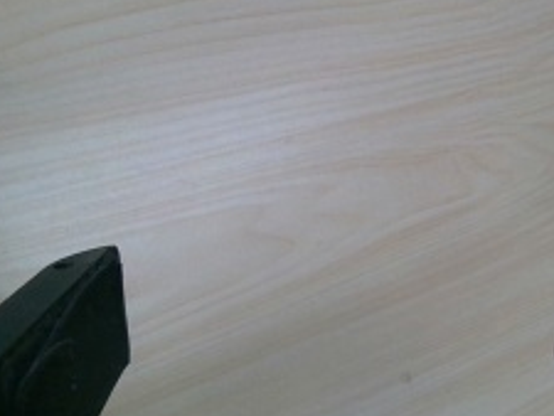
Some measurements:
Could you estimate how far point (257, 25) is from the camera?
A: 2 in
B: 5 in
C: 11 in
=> C
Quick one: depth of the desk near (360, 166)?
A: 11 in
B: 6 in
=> A
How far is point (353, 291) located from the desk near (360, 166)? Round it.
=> 3 in
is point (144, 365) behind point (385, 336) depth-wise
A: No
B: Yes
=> A
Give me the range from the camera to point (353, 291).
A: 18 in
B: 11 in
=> B
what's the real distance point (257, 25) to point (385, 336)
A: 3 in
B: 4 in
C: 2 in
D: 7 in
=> D
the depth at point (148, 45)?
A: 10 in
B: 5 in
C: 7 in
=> A
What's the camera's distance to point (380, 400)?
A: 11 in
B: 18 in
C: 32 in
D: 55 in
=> A
